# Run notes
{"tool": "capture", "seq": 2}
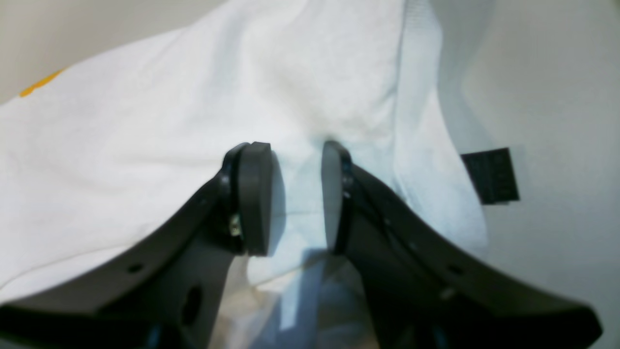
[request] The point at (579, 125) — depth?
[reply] Roughly 11.0 cm.
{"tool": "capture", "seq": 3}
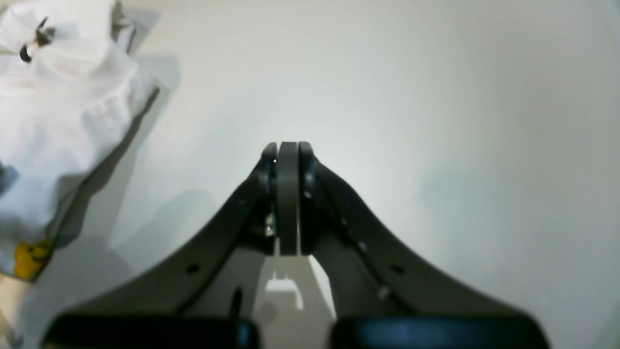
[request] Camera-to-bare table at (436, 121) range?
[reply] Roughly 22.0 cm.
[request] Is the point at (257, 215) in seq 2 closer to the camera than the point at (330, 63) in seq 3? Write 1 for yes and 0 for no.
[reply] 1
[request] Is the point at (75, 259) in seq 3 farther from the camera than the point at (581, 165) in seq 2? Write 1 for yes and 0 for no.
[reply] 1
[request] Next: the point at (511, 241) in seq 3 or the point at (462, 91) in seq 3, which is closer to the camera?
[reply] The point at (511, 241) in seq 3.
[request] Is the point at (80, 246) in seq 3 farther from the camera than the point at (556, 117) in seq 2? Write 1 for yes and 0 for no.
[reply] 1
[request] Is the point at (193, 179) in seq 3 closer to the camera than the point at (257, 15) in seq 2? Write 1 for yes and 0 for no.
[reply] 0
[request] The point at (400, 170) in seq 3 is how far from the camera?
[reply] Roughly 20.9 cm.
